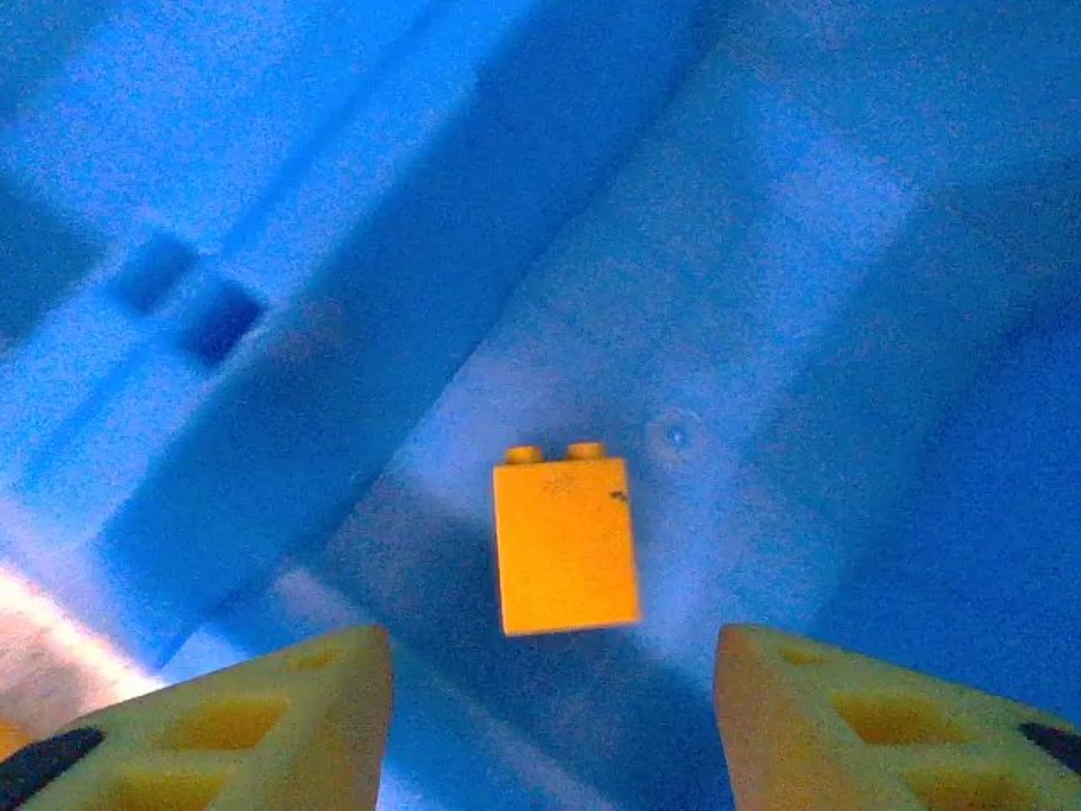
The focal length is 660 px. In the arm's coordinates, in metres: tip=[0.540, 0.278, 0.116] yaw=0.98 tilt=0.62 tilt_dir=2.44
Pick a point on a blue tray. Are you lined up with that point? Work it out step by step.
Blue tray: pixel (811, 254)
Going straight down, the gripper lands at: (532, 604)
Offset right in the picture ~ 0.086 m
Offset up in the picture ~ 0.098 m
Picture right, in the arm's axes = (cos(yaw), sin(yaw)) = (cos(0.98), sin(0.98)) = (0.557, 0.830)
Picture up, in the arm's axes = (-sin(yaw), cos(yaw)) = (-0.830, 0.557)
Move = offset right * picture right + offset up * picture up = 0.086 * (0.557, 0.830) + 0.098 * (-0.830, 0.557) = (-0.033, 0.126) m
Target = tip + move = (0.540, 0.278) + (-0.033, 0.126) = (0.507, 0.404) m
Distance to move = sqrt((-0.033)**2 + 0.126**2) = 0.130 m
Lined up (within 0.02 m)? 0.130 >= 0.02, so no
